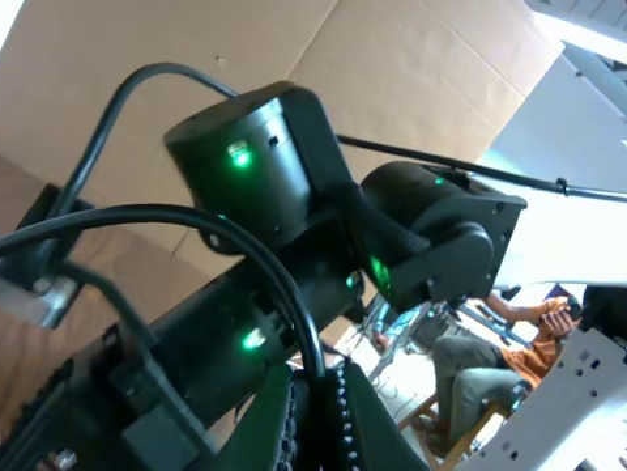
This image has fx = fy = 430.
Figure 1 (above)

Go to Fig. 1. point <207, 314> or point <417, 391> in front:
point <207, 314>
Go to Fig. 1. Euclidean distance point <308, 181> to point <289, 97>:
3.6 centimetres
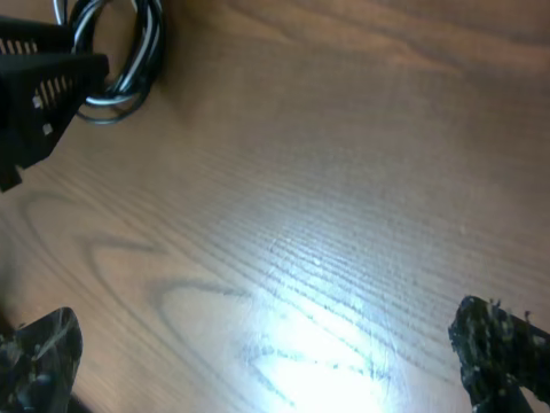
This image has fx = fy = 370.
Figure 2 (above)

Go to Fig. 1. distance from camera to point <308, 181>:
18.7 centimetres
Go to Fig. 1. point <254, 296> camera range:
19.8 centimetres
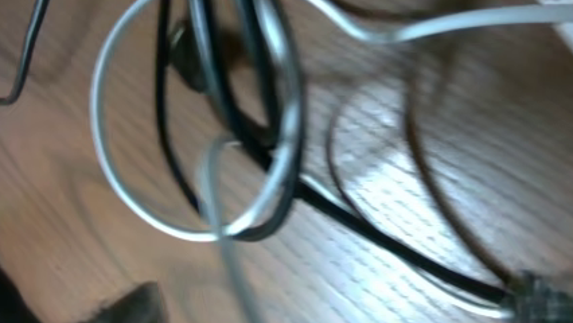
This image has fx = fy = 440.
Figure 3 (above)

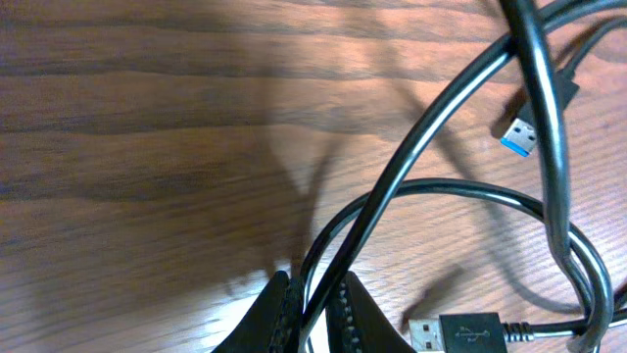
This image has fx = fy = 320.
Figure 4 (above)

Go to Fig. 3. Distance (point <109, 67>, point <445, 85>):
15.8 centimetres
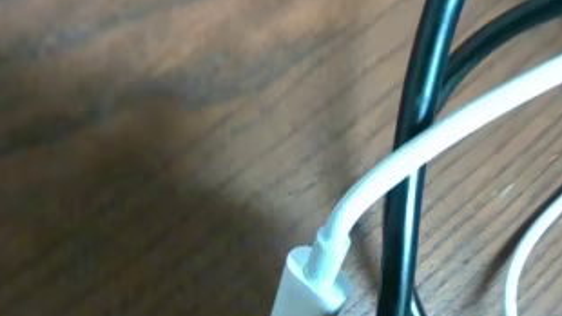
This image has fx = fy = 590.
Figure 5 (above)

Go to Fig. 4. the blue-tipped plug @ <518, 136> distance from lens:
13.4 centimetres
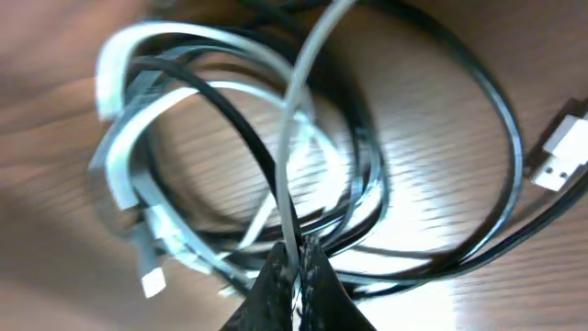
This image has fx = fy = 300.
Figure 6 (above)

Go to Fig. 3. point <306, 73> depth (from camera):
14.7 centimetres
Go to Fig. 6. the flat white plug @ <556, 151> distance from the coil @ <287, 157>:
10.0 centimetres
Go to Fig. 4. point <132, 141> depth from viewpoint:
9.1 centimetres
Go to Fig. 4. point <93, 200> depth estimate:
8.9 centimetres
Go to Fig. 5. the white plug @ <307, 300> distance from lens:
10.0 centimetres
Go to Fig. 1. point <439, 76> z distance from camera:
80.7 centimetres
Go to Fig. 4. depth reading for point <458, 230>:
13.3 centimetres
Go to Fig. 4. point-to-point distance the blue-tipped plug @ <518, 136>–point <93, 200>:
15.7 centimetres
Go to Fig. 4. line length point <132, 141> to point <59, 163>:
1.9 centimetres
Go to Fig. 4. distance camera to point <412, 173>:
12.3 centimetres
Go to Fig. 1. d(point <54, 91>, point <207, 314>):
73.6 centimetres
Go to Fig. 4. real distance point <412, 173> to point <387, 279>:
4.2 centimetres
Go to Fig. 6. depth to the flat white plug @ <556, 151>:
10.7 centimetres
